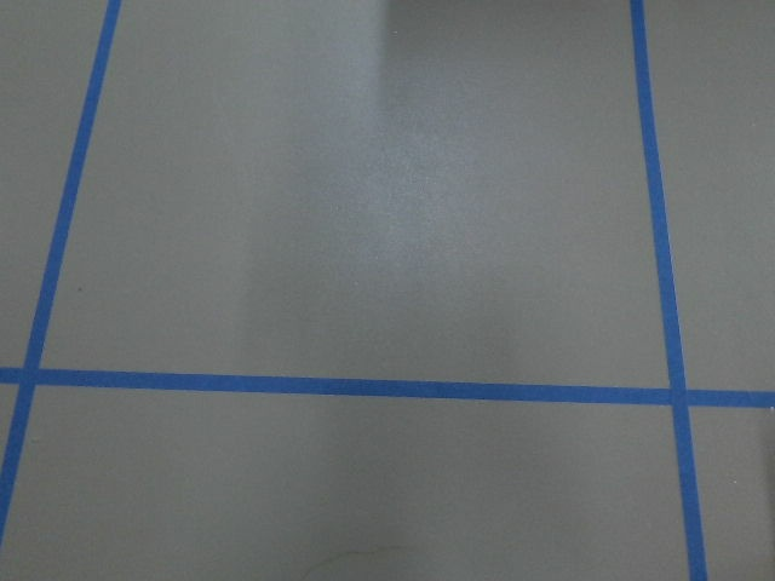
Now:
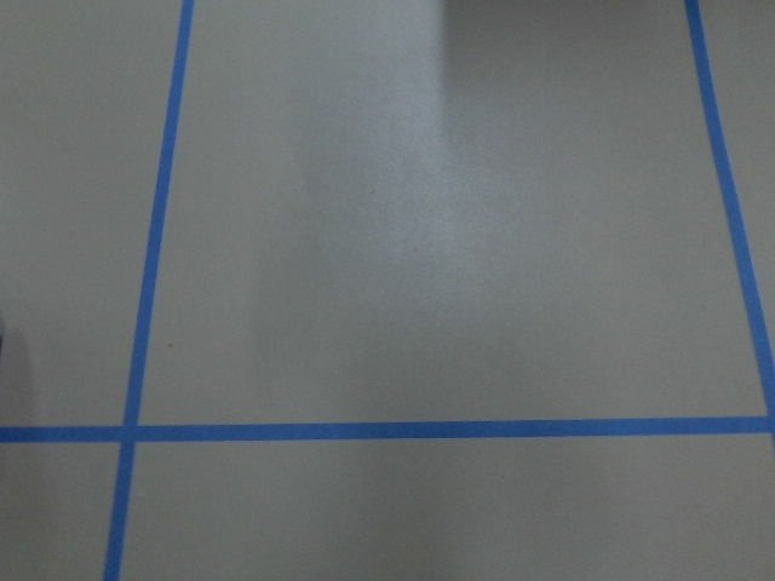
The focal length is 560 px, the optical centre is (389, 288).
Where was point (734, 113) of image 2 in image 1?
[664, 94]
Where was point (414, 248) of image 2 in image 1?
[338, 206]
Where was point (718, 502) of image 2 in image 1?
[615, 470]
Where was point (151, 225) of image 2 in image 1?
[71, 167]
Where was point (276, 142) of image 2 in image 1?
[207, 91]
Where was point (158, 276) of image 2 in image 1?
[72, 219]
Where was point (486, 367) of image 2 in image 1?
[399, 327]
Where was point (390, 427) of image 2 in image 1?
[298, 382]
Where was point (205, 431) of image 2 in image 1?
[108, 377]
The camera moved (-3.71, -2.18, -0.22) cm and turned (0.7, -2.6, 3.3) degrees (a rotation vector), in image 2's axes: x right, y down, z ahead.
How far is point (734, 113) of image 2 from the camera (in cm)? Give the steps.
In image 1: (664, 94)
Lens distortion: small
Corrected for the turn = (664, 94) rotated by (-0.7, 2.6, -3.3) degrees = (683, 81)
Disparity in x = 683 - 734 = -51 px
Pixels from centre = 683 - 389 = 294 px
Depth = (focal length × move right - pixels from centre × move ahead) / disparity = (560 × (-3.71) - 294 × (-0.22)) / (-51) = (-2077.6 - (-64.68)) / (-51) = -2012.92 / (-51) = 39.5 cm
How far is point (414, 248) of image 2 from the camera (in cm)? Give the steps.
In image 1: (338, 206)
Lens distortion: small
Corrected for the turn = (338, 206) rotated by (-0.7, 2.6, -3.3) degrees = (359, 216)
Disparity in x = 359 - 414 = -55 px
Pixels from centre = 359 - 389 = -30 px
Depth = (focal length × move right - pixels from centre × move ahead) / disparity = (560 × (-3.71) - (-30) × (-0.22)) / (-55) = (-2077.6 - 6.6) / (-55) = -2084.2 / (-55) = 37.9 cm
